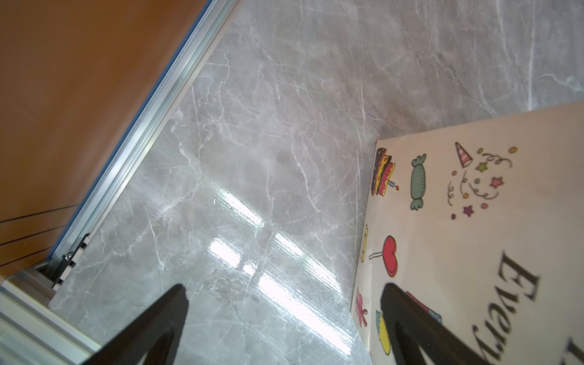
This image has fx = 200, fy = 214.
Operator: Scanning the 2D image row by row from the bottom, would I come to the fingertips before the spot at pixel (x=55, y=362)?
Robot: No
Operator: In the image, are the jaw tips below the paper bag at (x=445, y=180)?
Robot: Yes
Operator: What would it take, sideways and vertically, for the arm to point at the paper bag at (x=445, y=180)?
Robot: Right 4.2 inches, then up 1.0 inches
